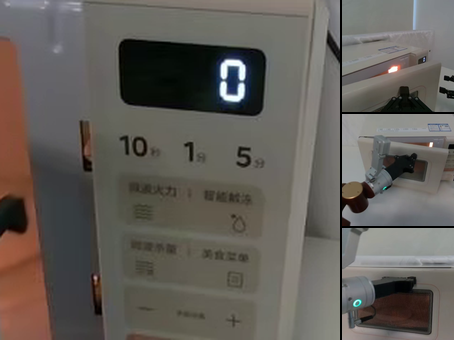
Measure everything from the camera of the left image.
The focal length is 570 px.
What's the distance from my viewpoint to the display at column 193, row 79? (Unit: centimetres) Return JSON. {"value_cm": 20.6}
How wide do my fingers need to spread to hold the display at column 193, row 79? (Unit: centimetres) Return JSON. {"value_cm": 2.4}
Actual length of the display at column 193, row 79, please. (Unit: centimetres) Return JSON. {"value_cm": 5.4}
